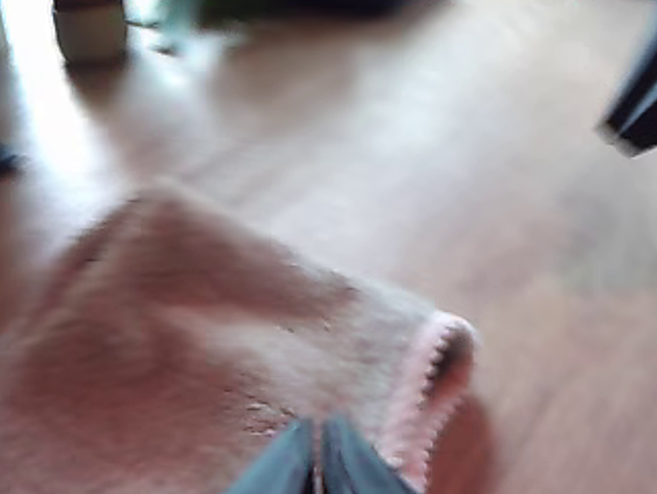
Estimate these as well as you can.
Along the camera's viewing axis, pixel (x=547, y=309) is 40.5 centimeters out.
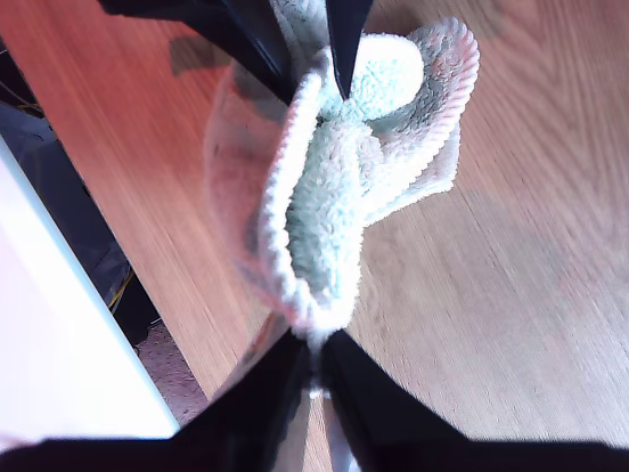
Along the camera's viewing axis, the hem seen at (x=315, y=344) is 11.7 centimeters out.
